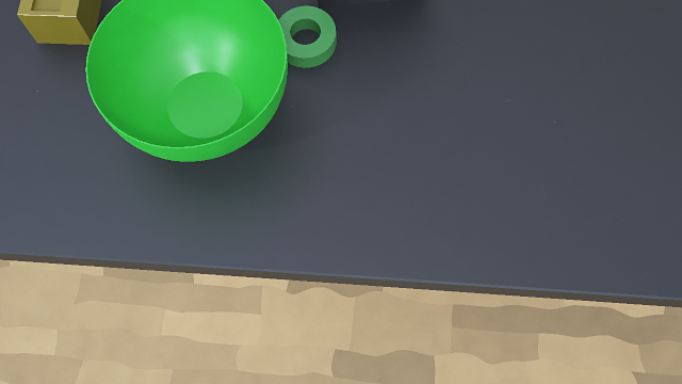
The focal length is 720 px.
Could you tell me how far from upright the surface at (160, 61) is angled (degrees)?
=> ~47 deg.
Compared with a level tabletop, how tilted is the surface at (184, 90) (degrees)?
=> ~0 deg.
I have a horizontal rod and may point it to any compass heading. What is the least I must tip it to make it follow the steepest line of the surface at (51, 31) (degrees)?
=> ~90 deg.
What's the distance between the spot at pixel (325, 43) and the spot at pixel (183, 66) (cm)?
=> ~14.9 cm.
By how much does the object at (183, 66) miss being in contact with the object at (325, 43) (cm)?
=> ~2.5 cm.
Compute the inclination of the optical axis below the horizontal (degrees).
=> ~68 deg.
